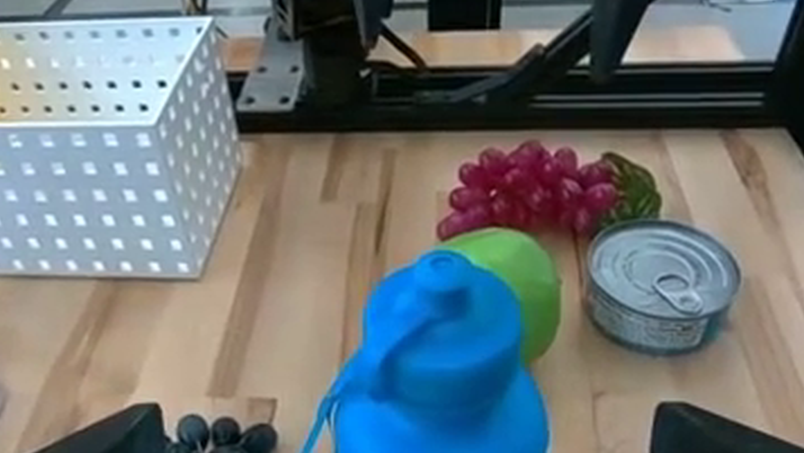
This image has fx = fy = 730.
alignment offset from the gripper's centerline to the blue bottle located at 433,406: 15 mm to the right / 46 mm down
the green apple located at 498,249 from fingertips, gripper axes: 69 mm to the right / 50 mm down / 274 mm forward
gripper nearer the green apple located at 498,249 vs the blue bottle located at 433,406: blue bottle
